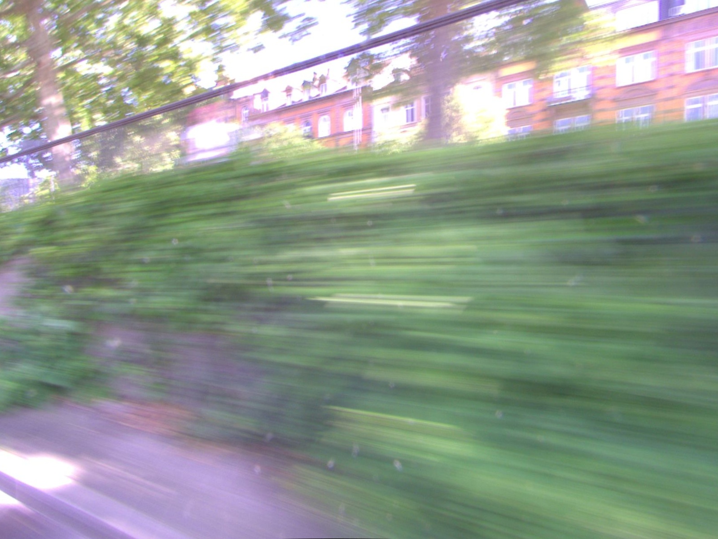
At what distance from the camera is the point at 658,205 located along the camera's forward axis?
211 cm

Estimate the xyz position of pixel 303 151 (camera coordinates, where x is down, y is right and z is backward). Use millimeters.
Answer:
(-799, -395, -3104)

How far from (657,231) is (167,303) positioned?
310cm

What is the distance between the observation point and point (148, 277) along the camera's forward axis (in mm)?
3572

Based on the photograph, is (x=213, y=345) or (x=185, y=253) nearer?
(x=185, y=253)

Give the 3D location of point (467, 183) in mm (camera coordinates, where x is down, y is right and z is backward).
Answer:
(-411, 537, -2234)

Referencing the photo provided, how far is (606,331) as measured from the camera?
6.40 ft

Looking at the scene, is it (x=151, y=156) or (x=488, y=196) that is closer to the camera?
(x=488, y=196)

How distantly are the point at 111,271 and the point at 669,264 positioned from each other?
155 inches

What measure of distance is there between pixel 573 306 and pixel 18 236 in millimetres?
5004

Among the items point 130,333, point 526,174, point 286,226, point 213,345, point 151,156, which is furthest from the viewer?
point 130,333

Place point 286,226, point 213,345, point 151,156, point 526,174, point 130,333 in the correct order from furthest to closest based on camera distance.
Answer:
point 130,333 → point 151,156 → point 213,345 → point 286,226 → point 526,174

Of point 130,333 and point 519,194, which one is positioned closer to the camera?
point 519,194

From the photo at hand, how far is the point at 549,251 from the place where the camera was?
205cm

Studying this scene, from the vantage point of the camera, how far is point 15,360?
4.76m

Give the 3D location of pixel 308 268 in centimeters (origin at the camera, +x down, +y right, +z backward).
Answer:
(0, -30, -254)

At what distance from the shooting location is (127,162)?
15.2 ft

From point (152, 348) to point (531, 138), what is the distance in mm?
3578

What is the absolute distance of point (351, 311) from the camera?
2203mm

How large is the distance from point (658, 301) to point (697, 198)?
414 mm

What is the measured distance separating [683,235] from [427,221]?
3.71 ft

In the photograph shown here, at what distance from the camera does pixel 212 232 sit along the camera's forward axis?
308cm

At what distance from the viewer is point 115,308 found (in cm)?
360
